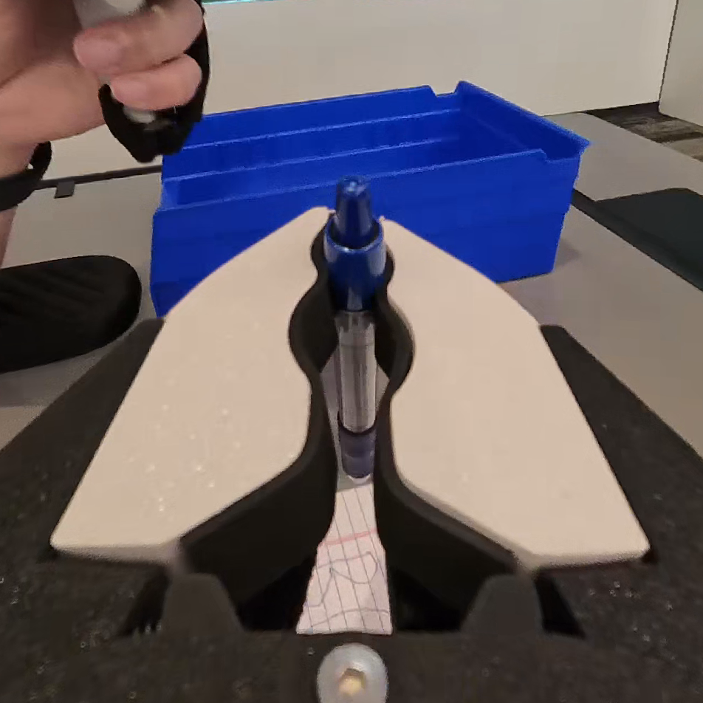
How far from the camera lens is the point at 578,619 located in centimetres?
6.1

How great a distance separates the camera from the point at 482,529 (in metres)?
0.068

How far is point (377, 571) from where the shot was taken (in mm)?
260

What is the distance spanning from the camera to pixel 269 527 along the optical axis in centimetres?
7.1

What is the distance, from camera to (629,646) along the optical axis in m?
0.059

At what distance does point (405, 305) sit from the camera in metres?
0.098

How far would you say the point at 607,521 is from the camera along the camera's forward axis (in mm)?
69

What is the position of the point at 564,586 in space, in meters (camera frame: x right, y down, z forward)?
(0.022, 0.023, 0.064)

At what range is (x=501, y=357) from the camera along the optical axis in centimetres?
8.8

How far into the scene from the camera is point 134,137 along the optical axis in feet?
0.686
